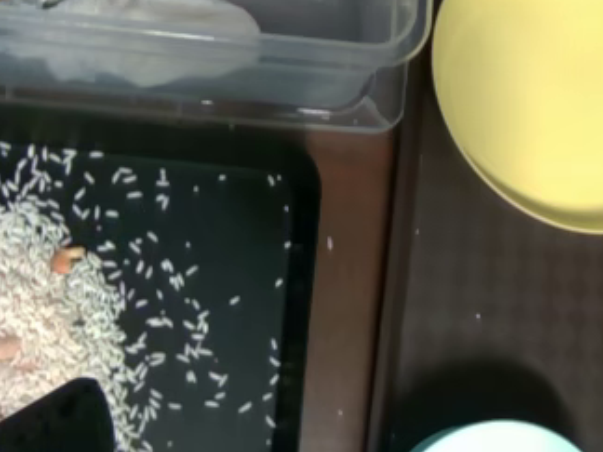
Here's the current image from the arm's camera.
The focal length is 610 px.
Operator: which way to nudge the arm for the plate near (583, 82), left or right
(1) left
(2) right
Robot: 2
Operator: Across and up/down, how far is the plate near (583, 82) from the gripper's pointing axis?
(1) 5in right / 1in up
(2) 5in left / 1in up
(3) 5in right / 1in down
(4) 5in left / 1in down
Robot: 3
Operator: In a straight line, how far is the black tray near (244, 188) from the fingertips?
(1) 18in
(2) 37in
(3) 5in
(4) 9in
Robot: 4
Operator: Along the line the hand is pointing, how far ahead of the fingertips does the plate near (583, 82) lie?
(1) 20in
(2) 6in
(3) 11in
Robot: 3
